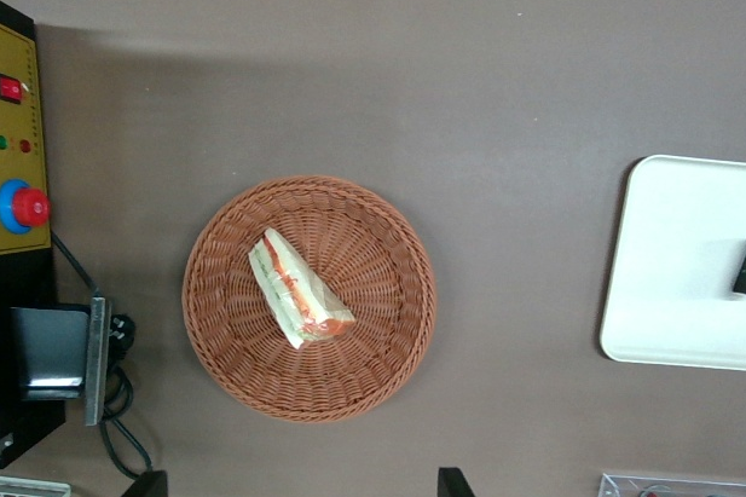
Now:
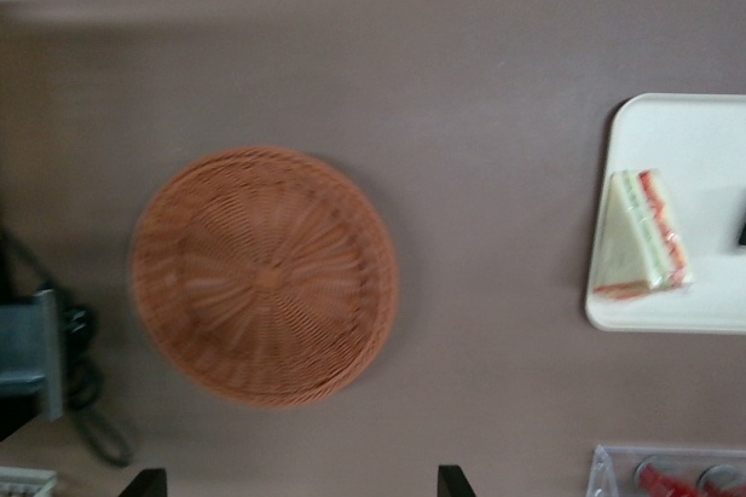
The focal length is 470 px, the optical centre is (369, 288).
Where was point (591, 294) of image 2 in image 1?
[605, 327]
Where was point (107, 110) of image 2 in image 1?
[171, 132]
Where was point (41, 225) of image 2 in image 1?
[92, 235]
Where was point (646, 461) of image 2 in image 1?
[648, 489]
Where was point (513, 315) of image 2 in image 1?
[534, 344]
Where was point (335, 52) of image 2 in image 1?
[389, 97]
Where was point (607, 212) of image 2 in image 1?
[622, 254]
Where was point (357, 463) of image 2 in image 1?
[378, 484]
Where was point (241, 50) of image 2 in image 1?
[304, 88]
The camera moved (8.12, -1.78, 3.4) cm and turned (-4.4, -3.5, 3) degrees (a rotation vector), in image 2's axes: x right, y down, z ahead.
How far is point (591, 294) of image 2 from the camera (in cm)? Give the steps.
In image 1: (605, 327)
Lens distortion: small
Corrected for the turn = (605, 327) rotated by (4.4, 3.5, -3) degrees = (642, 278)
Shift in x = 642 - 591 = 51 px
Pixels from centre = 642 - 369 = 273 px
Depth = (focal length · move right - pixels from centre · move ahead) / shift = (470 · 8.12 - 273 · 3.4) / 51 = (3816.4 - 928.2) / 51 = 2888.2 / 51 = 56.6 cm
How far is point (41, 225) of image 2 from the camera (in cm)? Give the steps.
In image 1: (92, 235)
Lens distortion: small
Corrected for the turn = (92, 235) rotated by (4.4, 3.5, -3) degrees = (124, 214)
Shift in x = 124 - 41 = 83 px
Pixels from centre = 124 - 369 = -245 px
Depth = (focal length · move right - pixels from centre · move ahead) / shift = (470 · 8.12 - (-245) · 3.4) / 83 = (3816.4 - (-833)) / 83 = 4649.4 / 83 = 56.0 cm
